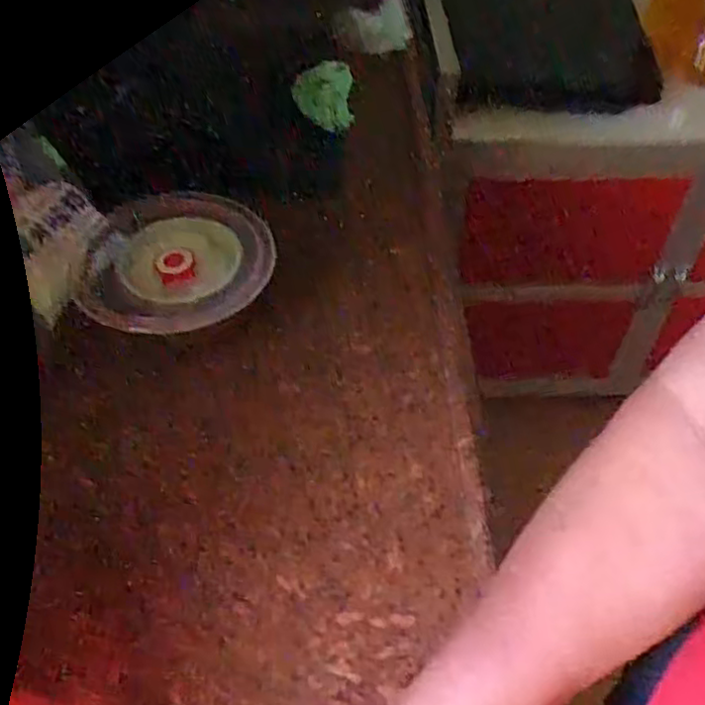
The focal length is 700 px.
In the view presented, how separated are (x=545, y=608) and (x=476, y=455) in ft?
0.644

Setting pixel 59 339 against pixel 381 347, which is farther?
pixel 381 347

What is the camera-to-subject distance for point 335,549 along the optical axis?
450mm

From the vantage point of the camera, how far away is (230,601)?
0.429 metres

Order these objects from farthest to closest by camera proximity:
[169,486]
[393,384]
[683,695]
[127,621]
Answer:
[393,384]
[169,486]
[127,621]
[683,695]

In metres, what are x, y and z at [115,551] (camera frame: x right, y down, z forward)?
(-0.149, 0.125, 0.440)

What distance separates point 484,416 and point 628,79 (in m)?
0.424

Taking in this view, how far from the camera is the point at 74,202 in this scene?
22.04 inches

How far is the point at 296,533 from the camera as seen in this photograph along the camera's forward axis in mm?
457

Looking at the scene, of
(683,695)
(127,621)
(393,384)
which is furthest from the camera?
(393,384)

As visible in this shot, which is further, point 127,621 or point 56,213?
point 56,213

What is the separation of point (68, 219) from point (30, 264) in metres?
0.052

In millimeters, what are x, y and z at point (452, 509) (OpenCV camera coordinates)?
(66, 104, 463)

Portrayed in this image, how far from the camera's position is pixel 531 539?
31.2 centimetres

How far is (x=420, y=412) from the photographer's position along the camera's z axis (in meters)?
0.510

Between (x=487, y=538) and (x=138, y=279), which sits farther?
(x=138, y=279)

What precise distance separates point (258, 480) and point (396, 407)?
113 mm

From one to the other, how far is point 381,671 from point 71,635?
18.0 cm

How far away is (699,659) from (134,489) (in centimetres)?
34.3

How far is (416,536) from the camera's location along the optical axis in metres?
0.454

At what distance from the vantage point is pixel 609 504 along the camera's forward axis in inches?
11.61

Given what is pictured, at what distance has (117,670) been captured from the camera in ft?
1.309

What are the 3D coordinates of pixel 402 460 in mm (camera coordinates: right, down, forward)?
(35, 76, 488)
